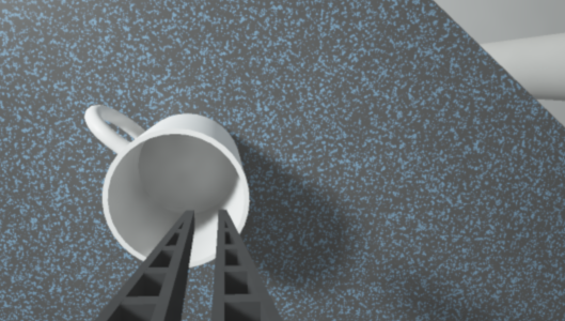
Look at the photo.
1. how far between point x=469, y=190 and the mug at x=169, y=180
26.0 cm
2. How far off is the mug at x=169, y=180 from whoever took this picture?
28.5 cm
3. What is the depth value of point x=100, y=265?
29.5 cm
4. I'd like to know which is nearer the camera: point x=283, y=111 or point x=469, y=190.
point x=283, y=111
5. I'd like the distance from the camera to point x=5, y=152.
25.9 cm
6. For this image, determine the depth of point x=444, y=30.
30.3 cm
